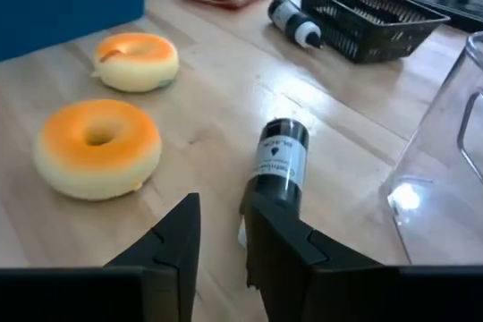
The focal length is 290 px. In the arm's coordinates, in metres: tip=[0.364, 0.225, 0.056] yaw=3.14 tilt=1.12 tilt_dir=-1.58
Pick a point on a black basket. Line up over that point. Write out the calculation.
Black basket: pixel (376, 30)
Going straight down, the gripper lands at: (219, 284)
Gap right in the picture ≈ 0.179 m
Gap up in the picture ≈ 0.253 m
Picture right, in the arm's axes = (cos(yaw), sin(yaw)) = (cos(3.14), sin(3.14)) = (-1.000, 0.002)
Picture up, in the arm's axes = (-sin(yaw), cos(yaw)) = (-0.002, -1.000)
Move = gap right × picture right + gap up × picture up = 0.179 × (-1.000, 0.002) + 0.253 × (-0.002, -1.000) = (-0.180, -0.253) m
Goal = tip + move = (0.364, 0.225) + (-0.180, -0.253) = (0.184, -0.028) m
Distance to move = √((-0.180)² + (-0.253)²) = 0.310 m
Lined up to begin with (within 0.02 m)? 0.310 ≥ 0.02, so no
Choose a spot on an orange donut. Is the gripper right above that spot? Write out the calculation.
Orange donut: pixel (80, 166)
Going straight down, the gripper lands at: (219, 284)
Gap right in the picture ≈ -0.082 m
Gap up in the picture ≈ 0.055 m
Picture right, in the arm's axes = (cos(yaw), sin(yaw)) = (cos(3.14), sin(3.14)) = (-1.000, 0.002)
Picture up, in the arm's axes = (-sin(yaw), cos(yaw)) = (-0.002, -1.000)
Move = gap right × picture right + gap up × picture up = -0.082 × (-1.000, 0.002) + 0.055 × (-0.002, -1.000) = (0.082, -0.055) m
Goal = tip + move = (0.364, 0.225) + (0.082, -0.055) = (0.446, 0.170) m
Distance to move = √(0.082² + (-0.055)²) = 0.099 m
Lined up (within 0.02 m)? 0.099 ≥ 0.02, so no
